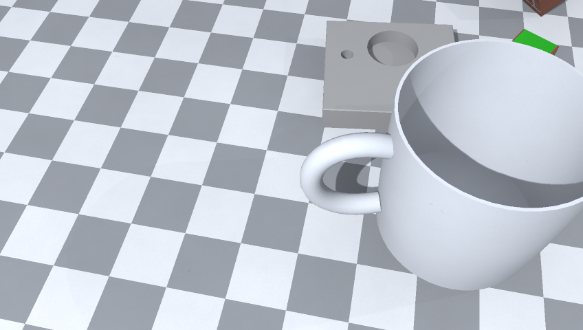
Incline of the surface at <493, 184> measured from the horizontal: 0 degrees
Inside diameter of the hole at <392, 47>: 3.0 centimeters
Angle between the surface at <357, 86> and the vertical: 90 degrees
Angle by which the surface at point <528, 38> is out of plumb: 90 degrees
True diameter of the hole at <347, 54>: 0.7 centimeters
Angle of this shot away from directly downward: 34 degrees
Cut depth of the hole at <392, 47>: 0.9 centimeters
